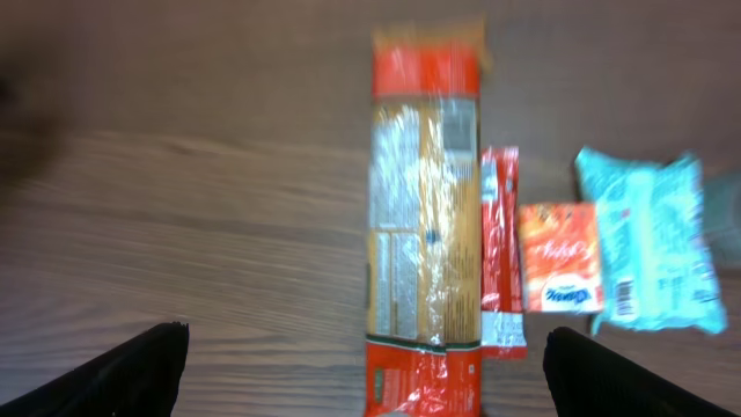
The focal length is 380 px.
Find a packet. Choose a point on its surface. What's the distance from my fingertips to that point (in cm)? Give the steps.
Where the fingertips would meet: pixel (366, 345), depth ≈ 9.5 cm
Packet: pixel (662, 291), depth ≈ 25.2 cm
Forward = object depth - fingertip depth = 25.2 - 9.5 = 15.7 cm
Right of the fingertips ≈ 20.1 cm
Down from the fingertips ≈ 2.2 cm
Total distance = √(forward² + right² + down²) = √(15.7² + 20.1² + 2.2²) = 25.6 cm
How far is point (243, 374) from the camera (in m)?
0.321
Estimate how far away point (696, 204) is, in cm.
25.0
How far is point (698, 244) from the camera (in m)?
0.249
